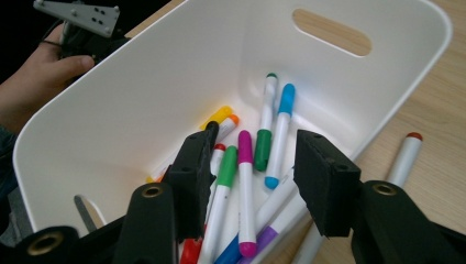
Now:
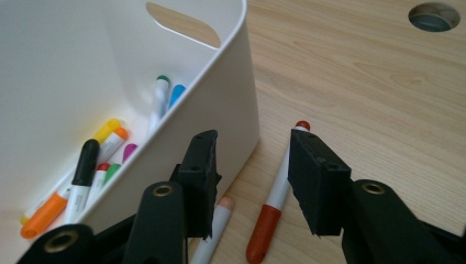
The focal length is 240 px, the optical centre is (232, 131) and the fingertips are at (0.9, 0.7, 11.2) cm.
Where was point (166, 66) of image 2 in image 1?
[278, 65]
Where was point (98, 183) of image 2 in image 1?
[217, 160]
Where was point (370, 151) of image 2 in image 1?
out of view
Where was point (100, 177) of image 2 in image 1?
[219, 155]
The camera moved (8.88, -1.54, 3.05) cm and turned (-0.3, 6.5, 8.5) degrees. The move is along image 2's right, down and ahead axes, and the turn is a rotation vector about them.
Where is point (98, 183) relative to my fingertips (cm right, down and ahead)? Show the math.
Match in image 1: (217, 160)
Lens distortion: small
Corrected for the turn = (217, 160) rotated by (0.3, -6.5, -8.5) degrees = (194, 163)
Disparity in x = 194 - 98 = 96 px
Pixels from centre = 194 - 232 = -38 px
Depth = (focal length * move right - pixels from centre * move ahead) / disparity = (240 * 8.88 - (-38) * 3.05) / 96 = (2131.2 - (-115.9)) / 96 = 2247.1 / 96 = 23.4 cm
Right of the camera: about -13.2 cm
Down from the camera: about 5.0 cm
From the fingertips = (right, down, depth) - fingertips = (-13.2, 5.0, 23.4) - (0.9, 0.7, 11.2) = (-14.1, 4.3, 12.2) cm
If I closed now, would that point be between the fingertips? no
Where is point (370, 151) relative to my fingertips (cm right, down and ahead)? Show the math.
Match in image 1: out of view, so can't triangulate
Depth: about 21.9 cm
Right of the camera: about 12.8 cm
Down from the camera: about 1.8 cm
From the fingertips = (right, down, depth) - fingertips = (12.8, 1.8, 21.9) - (0.9, 0.7, 11.2) = (11.9, 1.1, 10.7) cm
If I closed now, would that point be between the fingertips? no
